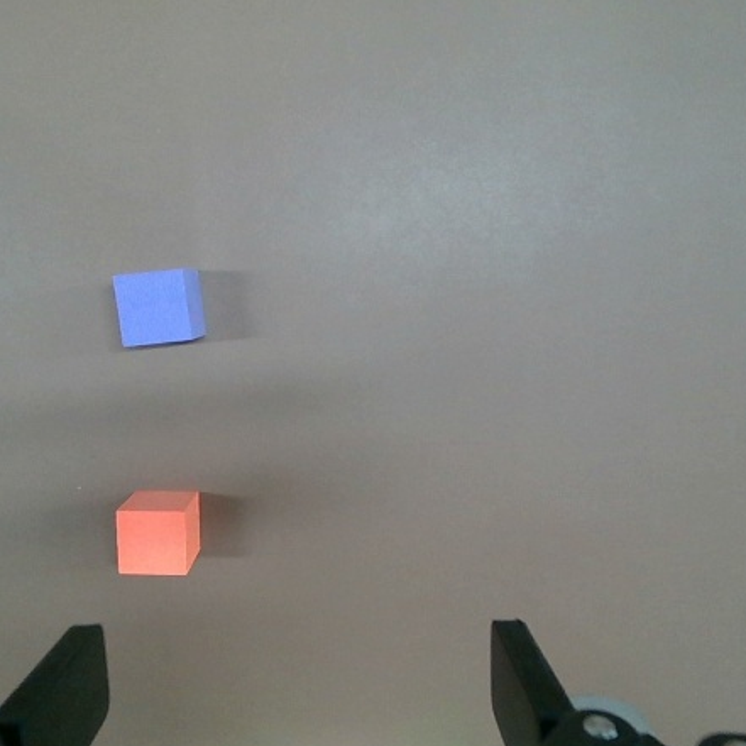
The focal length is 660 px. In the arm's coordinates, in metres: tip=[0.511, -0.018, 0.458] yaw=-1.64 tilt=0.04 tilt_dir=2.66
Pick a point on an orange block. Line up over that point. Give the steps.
Orange block: at (156, 520)
Where the gripper would land: (334, 382)
Error right in the picture ≈ -0.160 m
Error up in the picture ≈ -0.113 m
Picture right, in the arm's axes = (cos(yaw), sin(yaw)) = (cos(-1.64), sin(-1.64)) = (-0.069, -0.998)
Picture up, in the arm's axes = (-sin(yaw), cos(yaw)) = (0.998, -0.069)
Move = error right × picture right + error up × picture up = -0.160 × (-0.069, -0.998) + (-0.113) × (0.998, -0.069) = (-0.102, 0.167) m
New position = tip + move = (0.511, -0.018) + (-0.102, 0.167) = (0.409, 0.149) m
Length of the move = √((-0.102)² + 0.167²) = 0.196 m
Lined up to begin with (within 0.02 m)? 0.196 ≥ 0.02, so no
